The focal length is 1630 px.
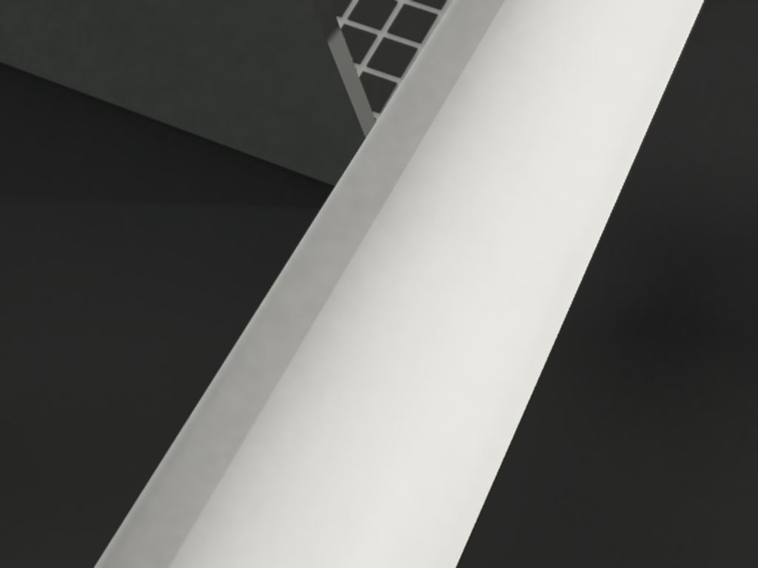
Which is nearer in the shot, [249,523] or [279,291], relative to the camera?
[249,523]

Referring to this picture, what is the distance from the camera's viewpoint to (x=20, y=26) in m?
0.663

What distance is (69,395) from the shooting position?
63.3cm

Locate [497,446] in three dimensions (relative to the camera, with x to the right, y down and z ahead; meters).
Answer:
(0.022, 0.030, 0.306)

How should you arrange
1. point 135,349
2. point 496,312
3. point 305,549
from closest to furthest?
1. point 305,549
2. point 496,312
3. point 135,349

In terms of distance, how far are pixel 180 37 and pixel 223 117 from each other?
0.060 m

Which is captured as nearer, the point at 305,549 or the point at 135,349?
the point at 305,549

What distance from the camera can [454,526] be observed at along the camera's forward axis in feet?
0.948

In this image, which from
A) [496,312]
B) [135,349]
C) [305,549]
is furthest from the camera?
[135,349]

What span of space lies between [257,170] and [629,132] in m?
0.323

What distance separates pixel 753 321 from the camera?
2.002ft

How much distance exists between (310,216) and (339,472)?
39.1cm

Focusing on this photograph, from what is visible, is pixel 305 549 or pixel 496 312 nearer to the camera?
pixel 305 549

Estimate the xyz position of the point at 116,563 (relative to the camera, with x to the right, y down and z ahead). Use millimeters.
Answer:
(-43, 45, 265)

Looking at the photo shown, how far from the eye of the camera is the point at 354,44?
2.238 ft

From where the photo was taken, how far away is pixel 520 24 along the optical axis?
36.4cm

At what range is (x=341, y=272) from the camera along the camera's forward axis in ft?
1.006

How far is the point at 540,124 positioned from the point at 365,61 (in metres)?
0.343

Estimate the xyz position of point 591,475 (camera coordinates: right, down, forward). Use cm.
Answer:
(7.7, 6.9, 58.9)

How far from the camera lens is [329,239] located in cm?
31.9

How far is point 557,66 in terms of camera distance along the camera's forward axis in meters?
0.356

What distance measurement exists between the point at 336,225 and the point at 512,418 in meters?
0.052

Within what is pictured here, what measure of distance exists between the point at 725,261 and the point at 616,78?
0.273 metres
